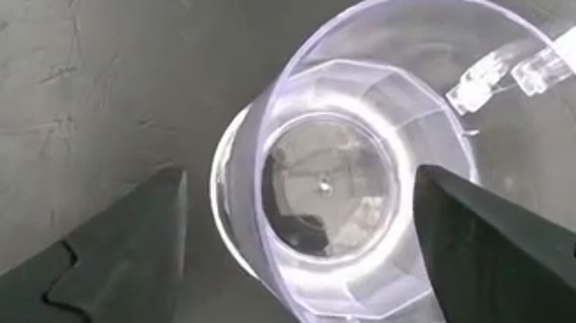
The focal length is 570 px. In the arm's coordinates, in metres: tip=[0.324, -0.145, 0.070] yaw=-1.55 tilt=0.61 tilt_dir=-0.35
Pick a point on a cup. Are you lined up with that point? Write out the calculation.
Cup: at (371, 81)
Going straight down, the gripper lands at: (234, 205)
Error right in the image ≈ 0.037 m
Error up in the image ≈ 0.035 m
Image right, in the arm's axes = (cos(yaw), sin(yaw)) = (cos(-1.55), sin(-1.55)) = (0.021, -1.000)
Image up, in the arm's axes = (-sin(yaw), cos(yaw)) = (1.000, 0.021)
Move = error right × image right + error up × image up = 0.037 × (0.021, -1.000) + 0.035 × (1.000, 0.021) = (0.036, -0.036) m
New position = tip + move = (0.324, -0.145) + (0.036, -0.036) = (0.360, -0.181) m
Distance to move = √(0.036² + (-0.036)²) = 0.051 m
Lined up (within 0.02 m)? 0.051 ≥ 0.02, so no
